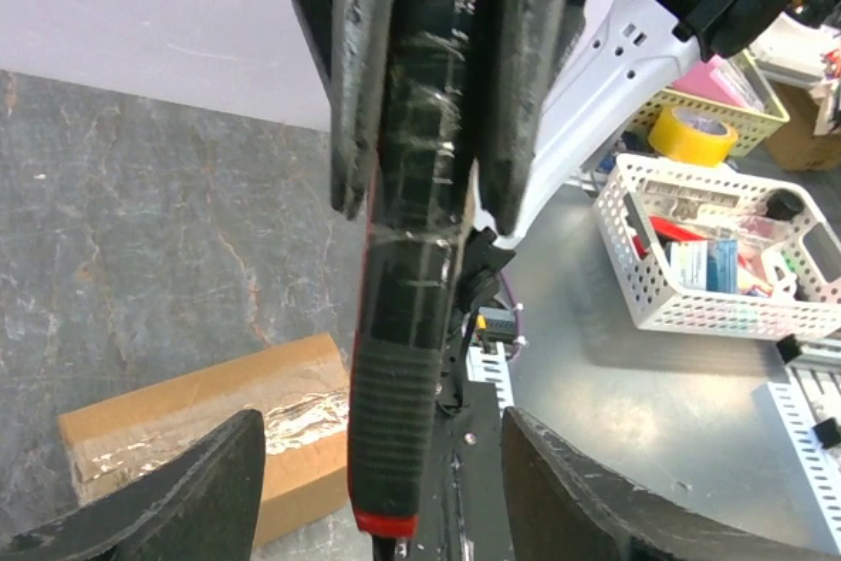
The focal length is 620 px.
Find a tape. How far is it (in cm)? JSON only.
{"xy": [693, 138], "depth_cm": 80.5}
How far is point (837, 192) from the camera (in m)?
2.707
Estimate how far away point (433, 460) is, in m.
0.536
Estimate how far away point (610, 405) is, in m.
0.629
